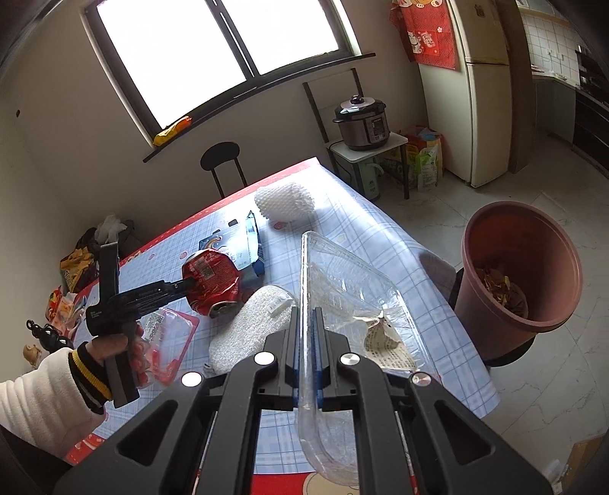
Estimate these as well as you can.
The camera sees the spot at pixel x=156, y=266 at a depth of 55.9 cm.
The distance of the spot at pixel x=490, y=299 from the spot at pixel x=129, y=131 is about 165.1 cm.
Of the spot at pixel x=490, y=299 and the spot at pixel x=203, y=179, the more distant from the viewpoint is the spot at pixel x=203, y=179.
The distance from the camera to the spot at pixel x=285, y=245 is 41.3 cm.
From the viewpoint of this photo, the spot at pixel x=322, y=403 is 6.4 cm away.
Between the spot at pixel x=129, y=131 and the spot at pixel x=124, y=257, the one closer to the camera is the spot at pixel x=129, y=131.
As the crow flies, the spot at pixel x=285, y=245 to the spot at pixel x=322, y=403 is 35.7 cm.
